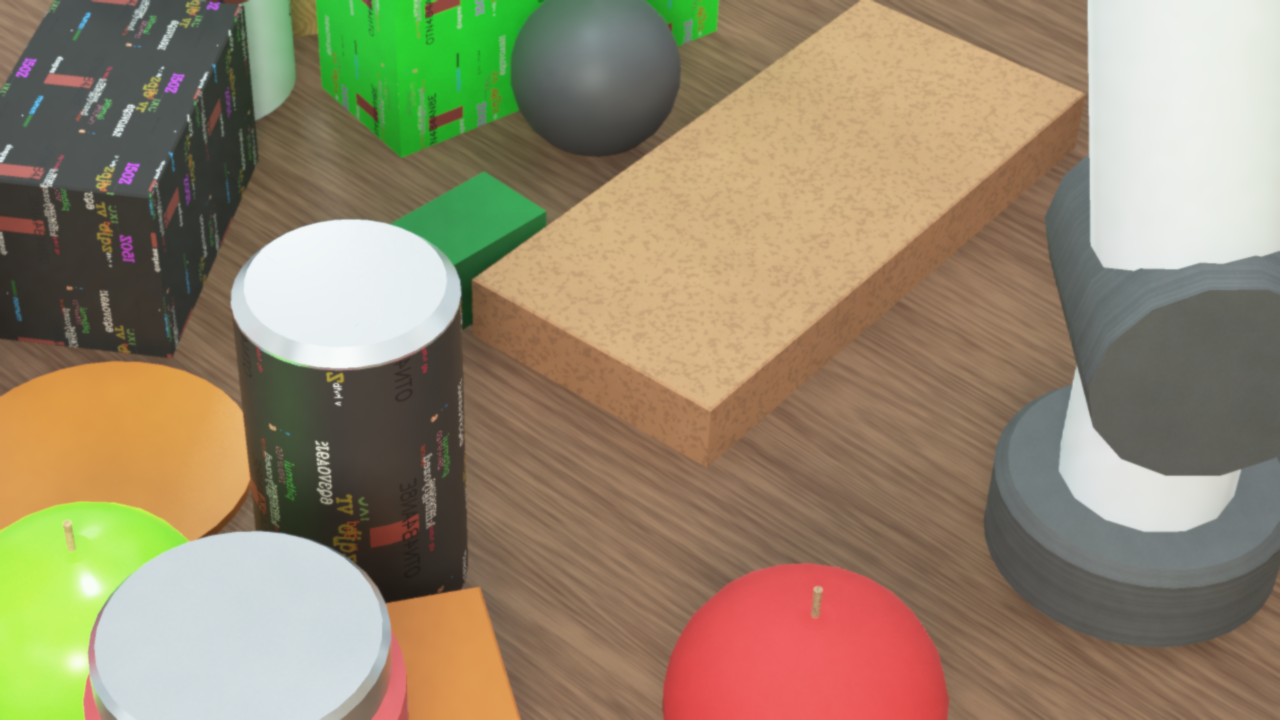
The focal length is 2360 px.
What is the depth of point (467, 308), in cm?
84.7
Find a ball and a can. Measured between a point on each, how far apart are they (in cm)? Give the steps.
Ball: at (595, 74), depth ≈ 88.6 cm
Can: at (357, 400), depth ≈ 66.4 cm
Difference in the image plane ≈ 13.4 cm
Depth difference = 88.6 − 66.4 = 22.2 cm
Total distance = √(difference in the image plane² + depth difference²) = √(13.4² + 22.2²) = 25.9 cm
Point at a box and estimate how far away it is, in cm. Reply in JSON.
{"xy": [775, 227], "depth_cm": 85.7}
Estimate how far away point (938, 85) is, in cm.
92.9
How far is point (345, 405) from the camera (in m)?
0.665
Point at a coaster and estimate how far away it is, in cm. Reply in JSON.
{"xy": [124, 445], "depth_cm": 79.4}
